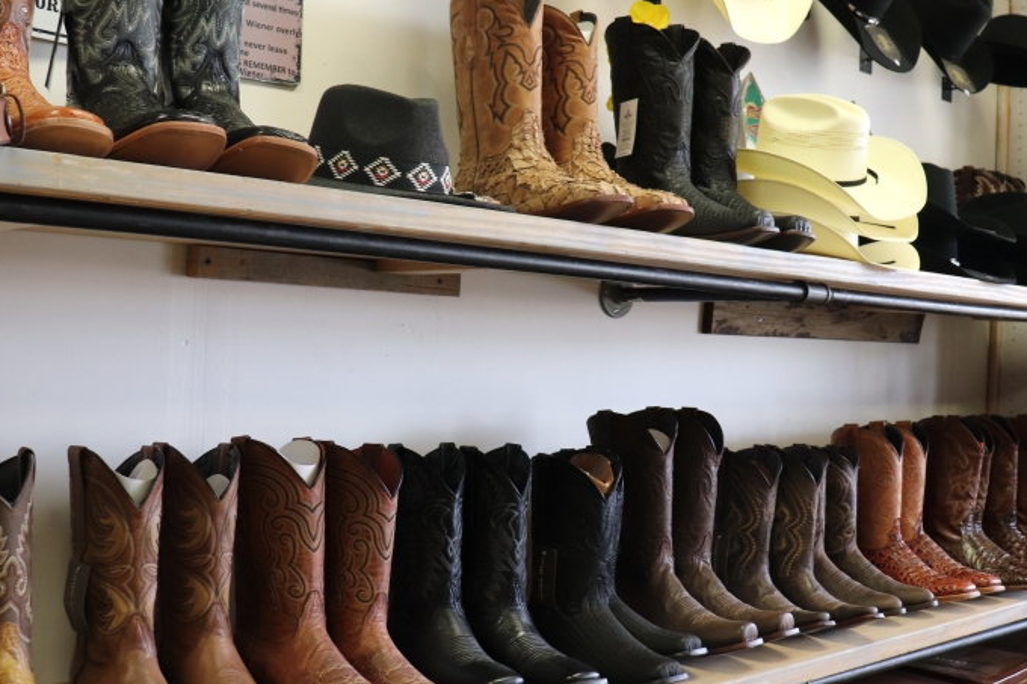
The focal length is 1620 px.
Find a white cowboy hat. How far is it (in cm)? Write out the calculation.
Position in the image: (835, 157)
Edge pixels: (760, 123), (926, 198)
Size in pixels = sqrt((926 - 760)**2 + (198 - 123)**2) = 182 px
Physical size ~ 29.0 cm
Distance from the camera = focal length * physical size / size in pixels = 1620 * 29.0 / 182 = 258.1 cm
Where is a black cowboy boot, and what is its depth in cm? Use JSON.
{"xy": [126, 32], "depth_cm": 179.1}
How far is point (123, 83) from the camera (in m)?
1.770
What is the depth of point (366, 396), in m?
2.272
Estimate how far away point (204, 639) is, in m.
1.847
